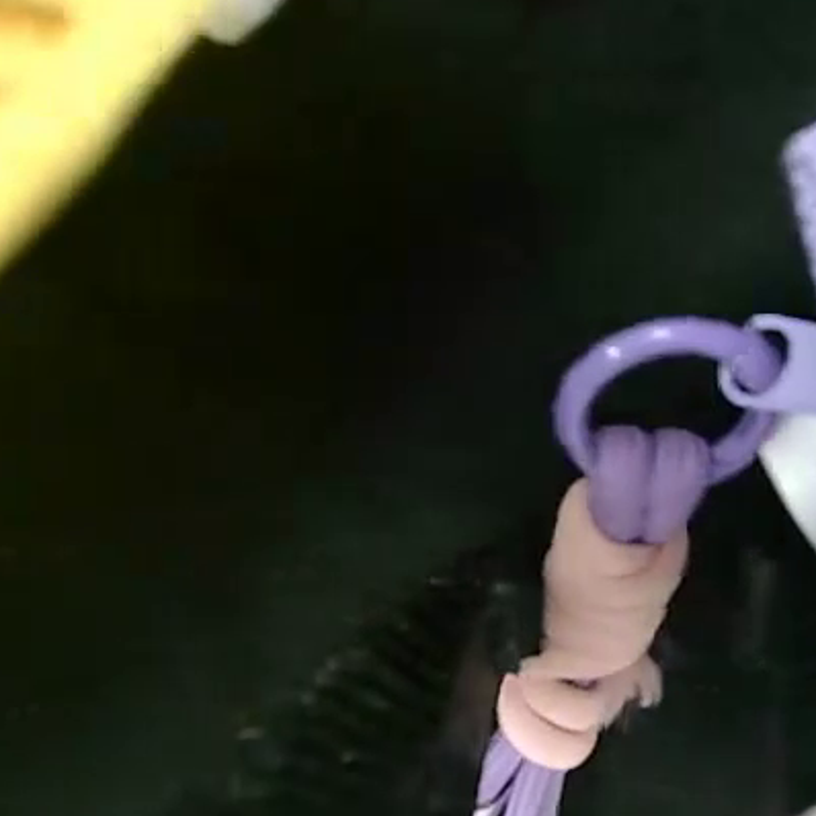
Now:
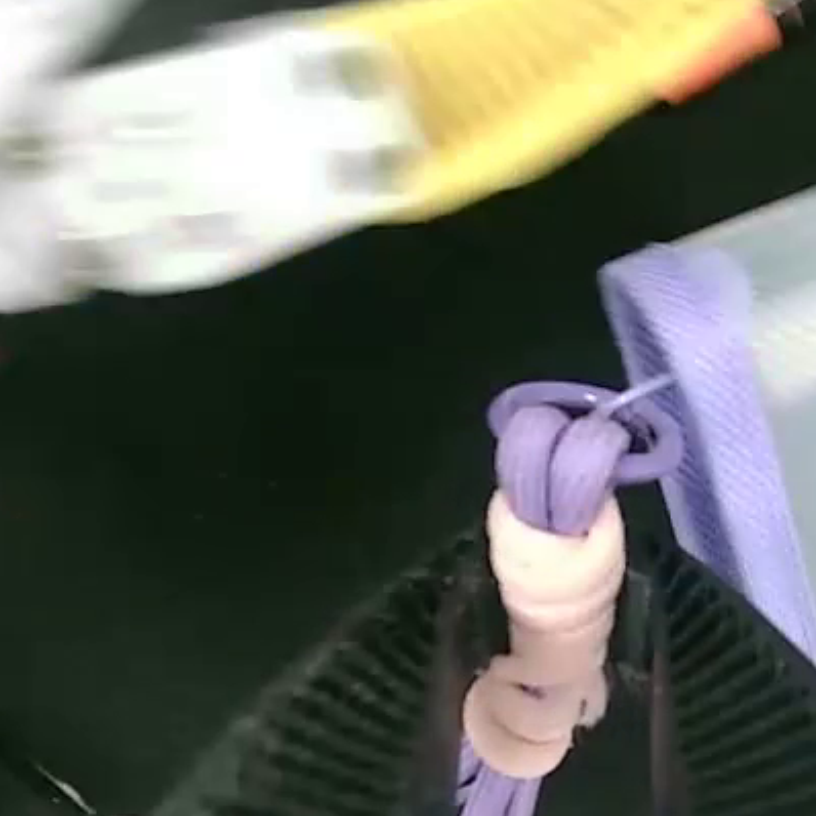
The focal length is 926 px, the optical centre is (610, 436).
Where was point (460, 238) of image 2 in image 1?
[200, 286]
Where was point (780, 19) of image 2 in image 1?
out of view
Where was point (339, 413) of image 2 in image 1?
[90, 585]
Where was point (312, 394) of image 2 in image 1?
[40, 561]
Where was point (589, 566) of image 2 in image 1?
moved
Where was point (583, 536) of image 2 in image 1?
moved
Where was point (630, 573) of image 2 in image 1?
moved
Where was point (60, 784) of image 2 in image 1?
out of view
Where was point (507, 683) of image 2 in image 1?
moved
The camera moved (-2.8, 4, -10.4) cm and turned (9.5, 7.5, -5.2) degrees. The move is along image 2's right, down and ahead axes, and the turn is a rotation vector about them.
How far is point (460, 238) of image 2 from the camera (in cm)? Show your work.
In image 1: (200, 286)
Lens distortion: small
Without the rotation = (200, 286) rotated by (-9.5, -7.5, 5.2) degrees = (63, 392)
Parallax in x = 63 − 460 = -397 px
Pixels from centre = 63 − 610 = -547 px
Depth = (focal length × move right − pixels from centre × move ahead) / parallax = (926 × (-2.8) − (-547) × (-10.4)) / (-397) = (-2592.8 − 5688.8) / (-397) = -8281.6 / (-397) = 20.9 cm
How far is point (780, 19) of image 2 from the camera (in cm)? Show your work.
In image 1: out of view, so can't triangulate
Depth ≈ 19.6 cm
